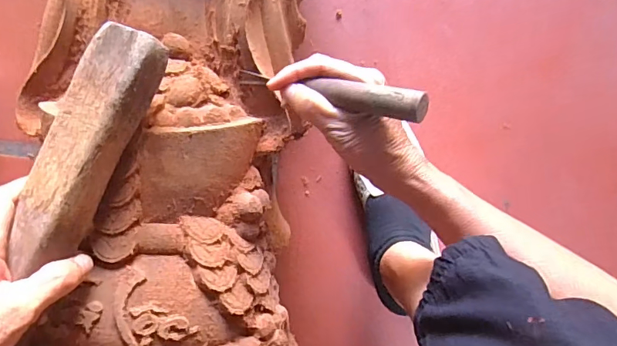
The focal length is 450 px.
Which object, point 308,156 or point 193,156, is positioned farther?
point 308,156

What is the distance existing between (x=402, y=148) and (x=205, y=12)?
0.721 feet

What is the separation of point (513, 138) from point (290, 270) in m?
0.318

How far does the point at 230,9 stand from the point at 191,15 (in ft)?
0.128

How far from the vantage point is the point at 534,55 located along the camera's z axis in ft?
1.806

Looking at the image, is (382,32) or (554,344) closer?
(554,344)

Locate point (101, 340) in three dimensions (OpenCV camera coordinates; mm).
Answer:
(-154, 124, 327)

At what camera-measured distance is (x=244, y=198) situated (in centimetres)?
37.3

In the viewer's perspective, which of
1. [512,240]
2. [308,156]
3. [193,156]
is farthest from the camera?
[308,156]

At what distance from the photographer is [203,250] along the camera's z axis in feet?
1.155

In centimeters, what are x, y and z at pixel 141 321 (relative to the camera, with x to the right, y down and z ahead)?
(-12.3, 10.9, 32.6)

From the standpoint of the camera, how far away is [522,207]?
55.7 cm

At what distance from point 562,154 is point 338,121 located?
0.362 metres

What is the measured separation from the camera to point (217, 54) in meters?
0.401

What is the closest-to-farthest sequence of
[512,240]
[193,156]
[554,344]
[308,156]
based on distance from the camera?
[554,344]
[512,240]
[193,156]
[308,156]

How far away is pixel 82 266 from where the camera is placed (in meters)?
0.309

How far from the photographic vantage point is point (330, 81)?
1.109 ft

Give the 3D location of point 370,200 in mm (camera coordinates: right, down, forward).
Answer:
(68, 30, 498)

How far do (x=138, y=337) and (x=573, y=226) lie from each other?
50.6cm

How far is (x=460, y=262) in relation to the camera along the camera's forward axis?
28.9cm

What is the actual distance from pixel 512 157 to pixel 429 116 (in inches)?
4.45

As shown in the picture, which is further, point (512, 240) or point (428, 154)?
point (428, 154)

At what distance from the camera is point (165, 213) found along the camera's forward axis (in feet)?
1.157
